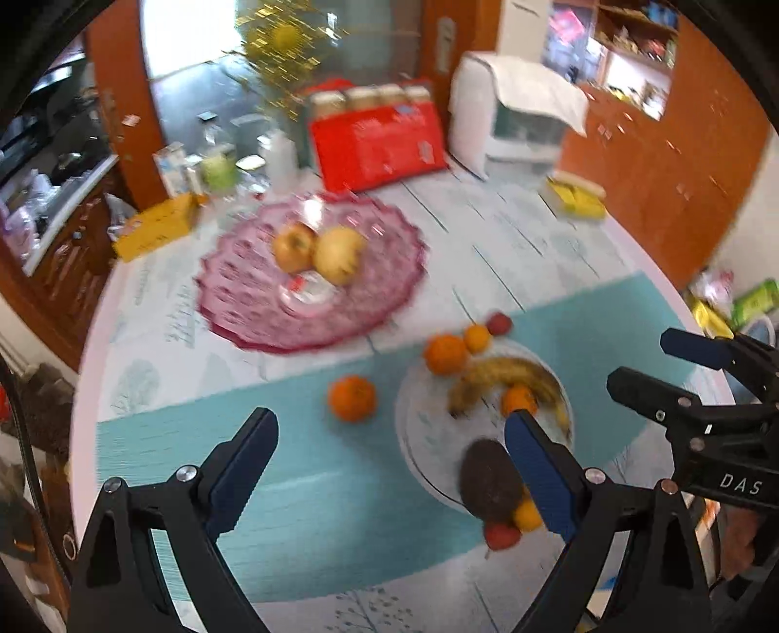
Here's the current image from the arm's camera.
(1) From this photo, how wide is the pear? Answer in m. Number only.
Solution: 0.058
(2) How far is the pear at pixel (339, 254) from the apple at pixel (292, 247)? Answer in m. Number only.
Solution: 0.065
